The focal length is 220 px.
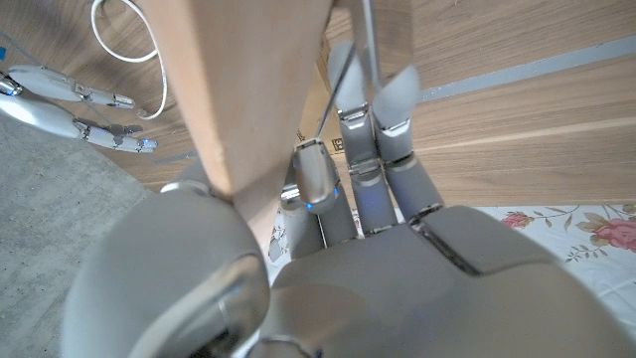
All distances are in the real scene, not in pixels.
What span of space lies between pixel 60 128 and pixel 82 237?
578 mm

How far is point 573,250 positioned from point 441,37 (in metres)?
0.381

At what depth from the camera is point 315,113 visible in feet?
1.031

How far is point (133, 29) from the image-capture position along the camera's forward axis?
0.368m

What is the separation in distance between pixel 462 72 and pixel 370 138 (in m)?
0.267

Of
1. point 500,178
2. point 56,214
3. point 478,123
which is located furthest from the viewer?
point 56,214

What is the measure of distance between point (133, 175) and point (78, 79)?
0.399 m

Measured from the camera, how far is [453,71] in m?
0.287

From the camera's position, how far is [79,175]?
0.710m

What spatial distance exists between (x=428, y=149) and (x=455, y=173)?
7.5 centimetres

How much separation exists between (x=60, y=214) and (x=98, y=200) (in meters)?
0.095

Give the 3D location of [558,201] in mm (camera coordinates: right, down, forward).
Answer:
(438, 27, 394)

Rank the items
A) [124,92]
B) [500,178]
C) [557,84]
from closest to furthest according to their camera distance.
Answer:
[557,84], [500,178], [124,92]

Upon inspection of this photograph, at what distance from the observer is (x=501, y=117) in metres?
0.314

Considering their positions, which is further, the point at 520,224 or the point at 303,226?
the point at 520,224

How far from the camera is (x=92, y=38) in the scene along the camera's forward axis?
1.323 ft

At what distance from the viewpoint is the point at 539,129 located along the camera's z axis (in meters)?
0.313

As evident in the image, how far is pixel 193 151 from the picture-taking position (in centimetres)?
59.4

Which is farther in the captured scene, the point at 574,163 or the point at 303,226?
the point at 574,163

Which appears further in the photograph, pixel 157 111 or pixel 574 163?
pixel 157 111

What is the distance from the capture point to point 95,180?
29.26 inches

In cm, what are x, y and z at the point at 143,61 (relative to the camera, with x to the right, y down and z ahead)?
(-31.7, -21.3, 41.4)

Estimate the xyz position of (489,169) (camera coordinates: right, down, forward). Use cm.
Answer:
(30.6, -2.5, 38.4)
